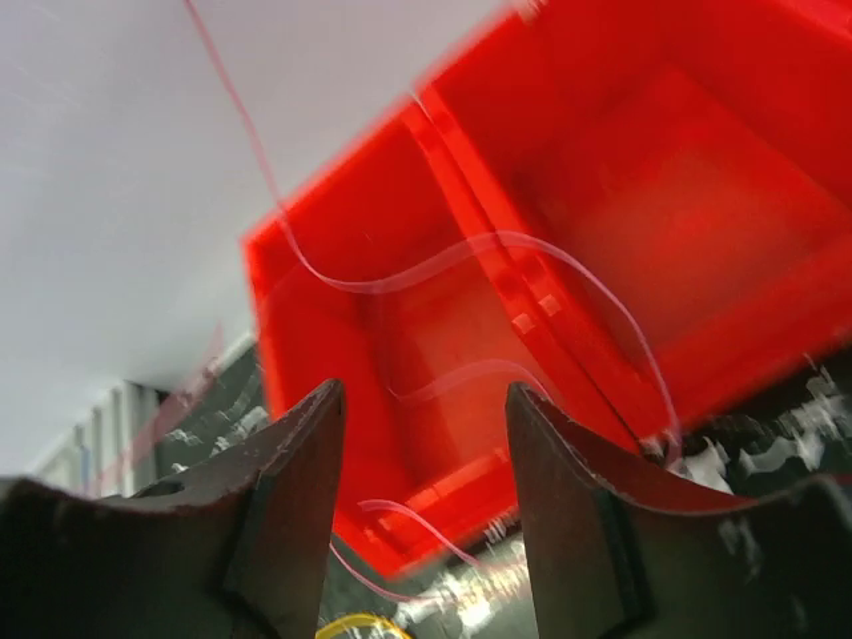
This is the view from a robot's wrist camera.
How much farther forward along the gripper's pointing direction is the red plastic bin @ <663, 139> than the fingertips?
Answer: 0.148 m in the pointing direction.
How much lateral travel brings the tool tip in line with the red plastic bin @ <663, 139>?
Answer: Roughly 0.114 m right for the red plastic bin @ <663, 139>.
